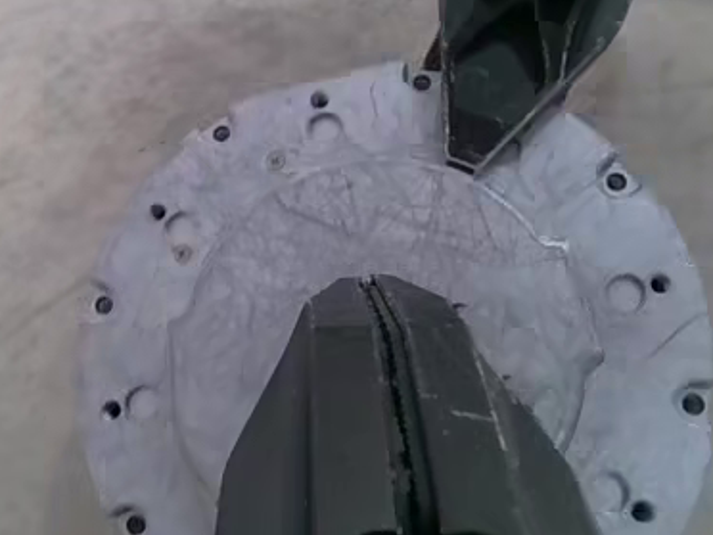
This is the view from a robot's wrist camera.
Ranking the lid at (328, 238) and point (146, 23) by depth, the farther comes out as point (146, 23).
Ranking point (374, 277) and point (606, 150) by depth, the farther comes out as point (606, 150).
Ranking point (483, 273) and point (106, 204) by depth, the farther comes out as point (106, 204).
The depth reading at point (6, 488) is 142 millimetres.
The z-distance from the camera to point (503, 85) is 123 millimetres.
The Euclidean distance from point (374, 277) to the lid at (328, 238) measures 21 millimetres.
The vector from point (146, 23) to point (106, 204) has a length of 69 millimetres.
